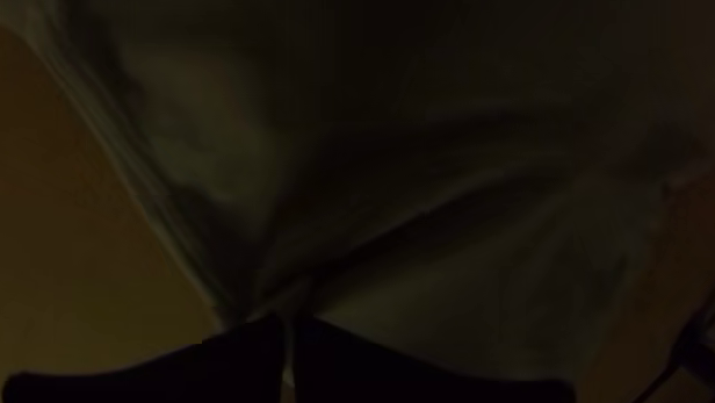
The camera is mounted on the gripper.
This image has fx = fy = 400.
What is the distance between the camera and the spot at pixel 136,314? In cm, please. 13.4 cm
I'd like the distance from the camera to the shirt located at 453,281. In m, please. 0.148 m
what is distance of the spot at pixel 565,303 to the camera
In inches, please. 6.7 in
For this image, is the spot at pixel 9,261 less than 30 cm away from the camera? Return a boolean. true
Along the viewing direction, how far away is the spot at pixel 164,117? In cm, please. 10.7 cm
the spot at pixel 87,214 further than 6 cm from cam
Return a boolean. true
